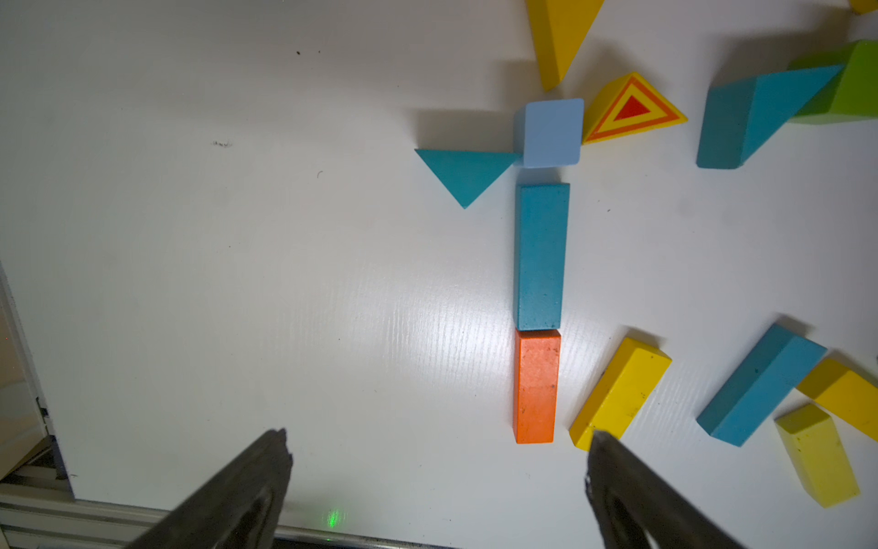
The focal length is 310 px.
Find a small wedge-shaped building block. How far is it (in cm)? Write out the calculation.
Location: (638, 364)
Edges: (586, 450), (650, 346)
Apparent size = √((650 − 586)² + (450 − 346)²) = 122 px
Real size ≈ 9.3 cm
Distance from the camera = focal length × real size ÷ apparent size = 310 × 9.3 ÷ 122 = 23.6 cm
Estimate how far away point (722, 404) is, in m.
0.234
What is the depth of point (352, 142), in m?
0.189
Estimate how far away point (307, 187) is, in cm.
19.8
